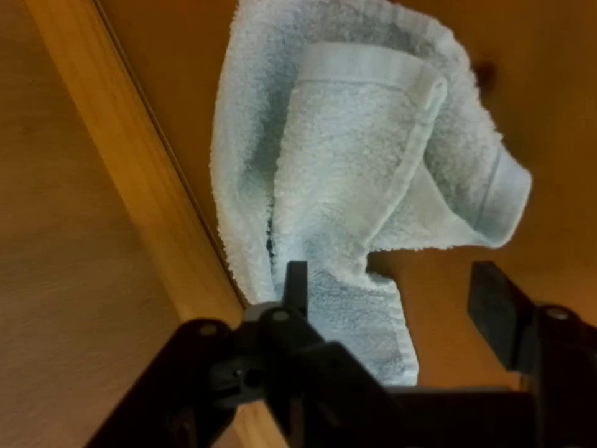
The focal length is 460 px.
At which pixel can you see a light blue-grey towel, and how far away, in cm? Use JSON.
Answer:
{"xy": [342, 142], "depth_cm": 17.8}

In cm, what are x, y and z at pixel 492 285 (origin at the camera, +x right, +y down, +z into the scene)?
(6.2, 2.0, 14.4)

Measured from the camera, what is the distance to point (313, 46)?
0.553 feet

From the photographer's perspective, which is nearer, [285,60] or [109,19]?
[285,60]

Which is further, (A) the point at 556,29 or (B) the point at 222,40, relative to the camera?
(B) the point at 222,40

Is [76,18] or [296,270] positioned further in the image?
[76,18]

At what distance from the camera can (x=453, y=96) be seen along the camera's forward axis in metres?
0.155

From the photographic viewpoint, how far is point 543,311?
0.122m

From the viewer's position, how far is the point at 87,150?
0.277 meters

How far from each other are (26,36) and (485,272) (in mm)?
284

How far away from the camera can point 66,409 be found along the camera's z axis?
234 millimetres

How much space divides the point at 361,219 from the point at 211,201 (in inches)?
5.26

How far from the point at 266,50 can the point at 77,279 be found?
163mm

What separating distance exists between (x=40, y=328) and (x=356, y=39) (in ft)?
0.686

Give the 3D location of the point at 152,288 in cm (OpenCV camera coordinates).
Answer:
(-8.8, 3.9, 27.6)

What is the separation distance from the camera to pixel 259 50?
0.189 m

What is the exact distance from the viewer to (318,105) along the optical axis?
171 mm

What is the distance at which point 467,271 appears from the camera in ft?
0.614
